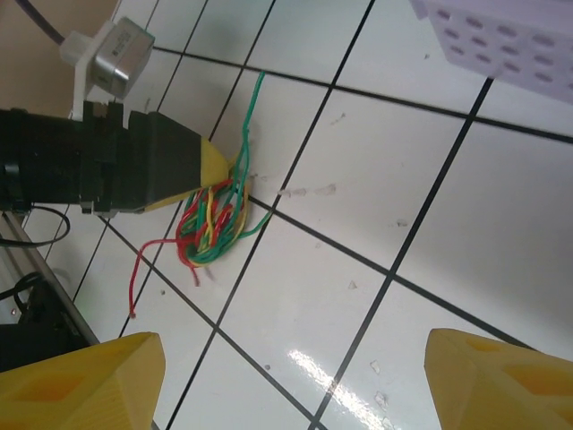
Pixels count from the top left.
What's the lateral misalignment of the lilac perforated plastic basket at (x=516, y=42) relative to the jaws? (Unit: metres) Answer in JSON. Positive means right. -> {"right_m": 0.097}
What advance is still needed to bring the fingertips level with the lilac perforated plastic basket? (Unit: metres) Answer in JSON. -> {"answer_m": 0.101}
